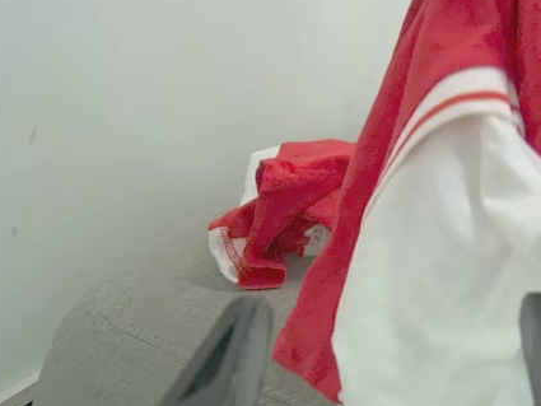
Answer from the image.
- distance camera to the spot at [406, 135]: 0.195m
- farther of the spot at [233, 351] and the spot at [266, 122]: the spot at [266, 122]
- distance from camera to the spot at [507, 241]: 0.169m
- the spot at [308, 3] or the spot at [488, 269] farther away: the spot at [308, 3]
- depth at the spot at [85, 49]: 0.710m
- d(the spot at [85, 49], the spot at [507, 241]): 0.622m
